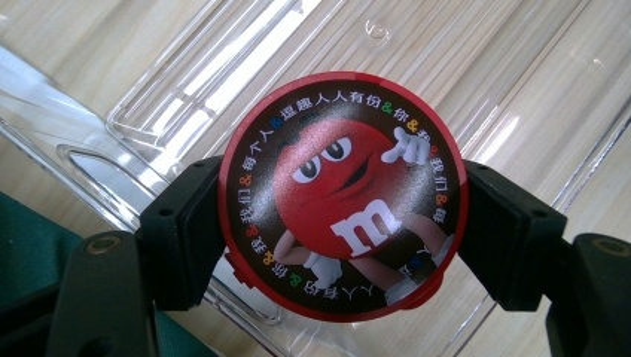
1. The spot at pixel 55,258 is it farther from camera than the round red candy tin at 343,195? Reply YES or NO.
YES
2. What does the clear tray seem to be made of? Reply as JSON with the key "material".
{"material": "plastic"}
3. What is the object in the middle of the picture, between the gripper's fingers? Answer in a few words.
a round red M&M's candy container
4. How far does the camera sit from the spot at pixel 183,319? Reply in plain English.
Estimated at 15.6 cm.
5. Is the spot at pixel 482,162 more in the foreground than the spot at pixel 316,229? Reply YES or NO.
NO
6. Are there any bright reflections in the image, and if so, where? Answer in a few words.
yes, on the clear plastic
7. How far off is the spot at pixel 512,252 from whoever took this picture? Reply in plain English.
About 7.3 cm from the camera.
